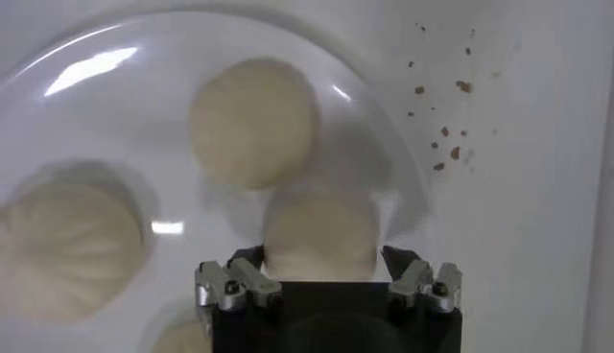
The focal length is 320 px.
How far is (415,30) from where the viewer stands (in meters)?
0.25

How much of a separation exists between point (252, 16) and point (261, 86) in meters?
0.06

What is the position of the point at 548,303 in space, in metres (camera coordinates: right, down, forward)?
(0.215, 0.114, 0.282)

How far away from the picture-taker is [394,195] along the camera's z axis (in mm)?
237

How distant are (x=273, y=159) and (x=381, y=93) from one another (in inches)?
4.00

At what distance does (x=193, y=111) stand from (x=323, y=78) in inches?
3.67

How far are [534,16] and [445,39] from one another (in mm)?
87

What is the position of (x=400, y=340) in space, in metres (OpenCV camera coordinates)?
(0.036, 0.064, 0.123)

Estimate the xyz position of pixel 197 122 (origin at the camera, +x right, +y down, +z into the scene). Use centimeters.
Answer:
(-7.7, -3.8, 21.3)

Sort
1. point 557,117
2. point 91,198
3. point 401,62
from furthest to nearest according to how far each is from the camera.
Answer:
point 557,117, point 401,62, point 91,198

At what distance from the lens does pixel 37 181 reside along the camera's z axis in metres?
0.20

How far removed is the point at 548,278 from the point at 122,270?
1.142 feet

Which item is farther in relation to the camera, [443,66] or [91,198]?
[443,66]

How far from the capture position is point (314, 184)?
23.5cm

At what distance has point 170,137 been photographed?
0.707ft

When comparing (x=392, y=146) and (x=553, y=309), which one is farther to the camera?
(x=553, y=309)

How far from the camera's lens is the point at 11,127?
0.19 metres

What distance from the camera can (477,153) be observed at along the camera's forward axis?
0.26 metres

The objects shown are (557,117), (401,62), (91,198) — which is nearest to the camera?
(91,198)

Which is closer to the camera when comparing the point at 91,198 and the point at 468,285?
the point at 91,198

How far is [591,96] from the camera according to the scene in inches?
10.99

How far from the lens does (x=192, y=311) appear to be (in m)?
0.23

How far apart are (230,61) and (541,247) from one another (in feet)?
0.99
